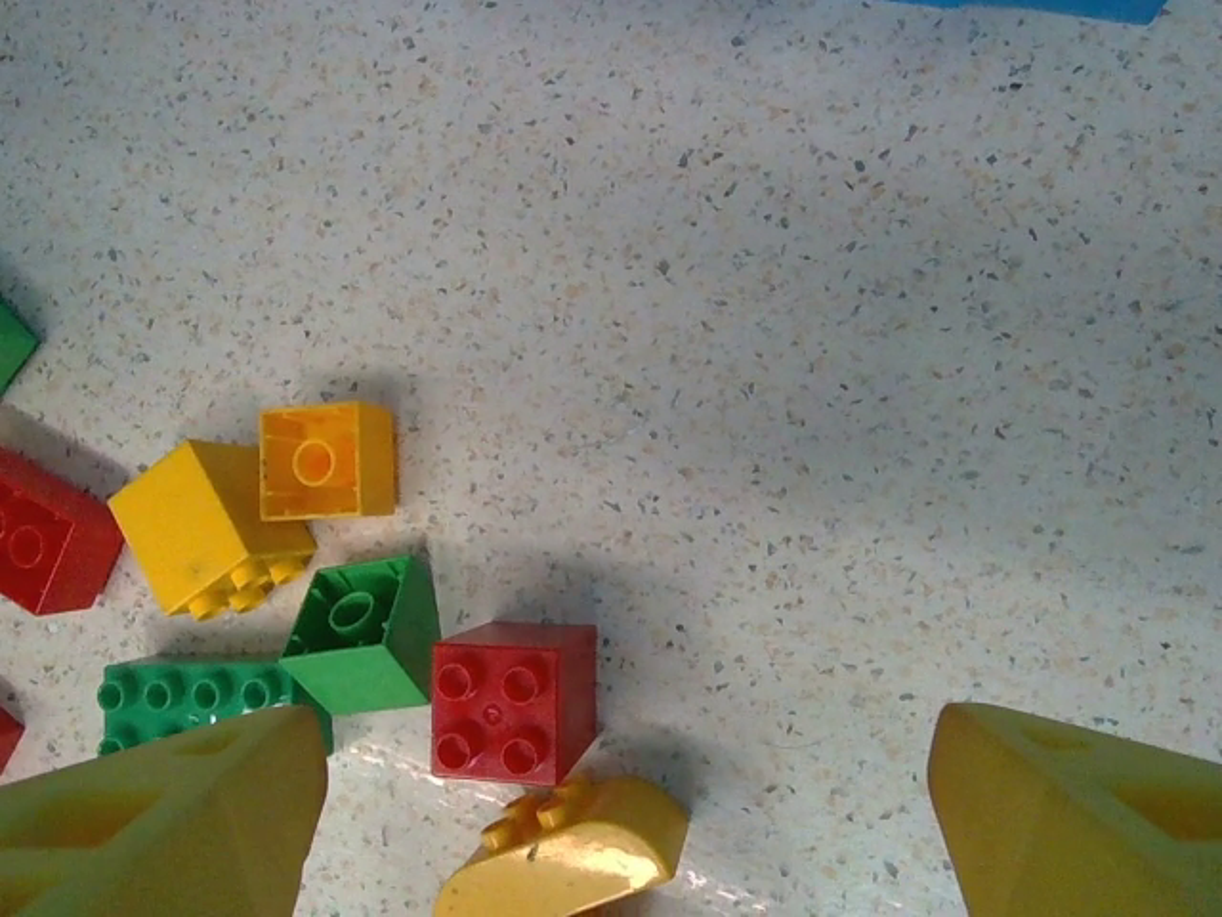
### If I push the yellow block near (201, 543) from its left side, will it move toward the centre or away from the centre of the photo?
toward the centre

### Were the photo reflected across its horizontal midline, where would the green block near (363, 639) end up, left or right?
left

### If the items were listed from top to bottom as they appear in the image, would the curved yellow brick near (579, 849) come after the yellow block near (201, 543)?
yes

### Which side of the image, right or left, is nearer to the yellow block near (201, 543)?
left

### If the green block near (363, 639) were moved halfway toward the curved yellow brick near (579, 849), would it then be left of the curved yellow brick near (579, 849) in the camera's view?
yes

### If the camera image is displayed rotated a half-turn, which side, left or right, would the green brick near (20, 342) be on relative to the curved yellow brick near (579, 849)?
right

